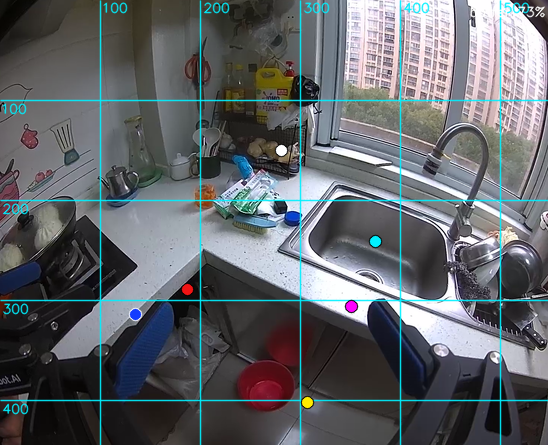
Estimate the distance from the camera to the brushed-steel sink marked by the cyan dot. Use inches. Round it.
31 inches
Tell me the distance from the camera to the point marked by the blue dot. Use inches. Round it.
15 inches
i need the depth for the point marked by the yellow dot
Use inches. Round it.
32 inches
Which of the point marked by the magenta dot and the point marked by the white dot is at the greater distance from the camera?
the point marked by the white dot
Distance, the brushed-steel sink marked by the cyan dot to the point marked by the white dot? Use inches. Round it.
19 inches
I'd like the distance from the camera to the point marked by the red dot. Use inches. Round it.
32 inches
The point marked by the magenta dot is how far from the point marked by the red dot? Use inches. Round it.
25 inches
